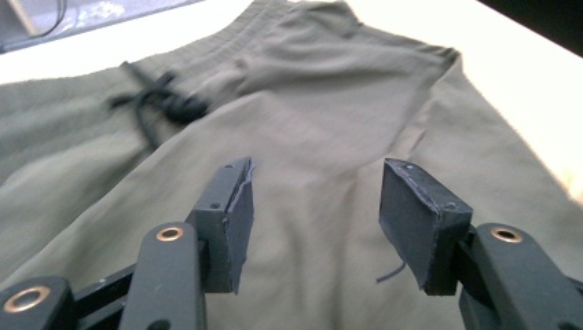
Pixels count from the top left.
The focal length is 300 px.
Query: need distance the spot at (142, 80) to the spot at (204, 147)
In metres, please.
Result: The real-world distance between the spot at (142, 80) and the spot at (204, 147) is approximately 0.065 metres.
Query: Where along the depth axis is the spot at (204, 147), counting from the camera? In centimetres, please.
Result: In this image, the depth of the spot at (204, 147) is roughly 19.3 centimetres.
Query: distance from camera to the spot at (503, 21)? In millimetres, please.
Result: The spot at (503, 21) sits 374 millimetres from the camera.
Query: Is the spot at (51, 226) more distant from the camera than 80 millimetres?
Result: Yes.
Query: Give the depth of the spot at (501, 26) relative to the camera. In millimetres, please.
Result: Measured from the camera, the spot at (501, 26) is 366 millimetres away.
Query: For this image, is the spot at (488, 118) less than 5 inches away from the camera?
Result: No.
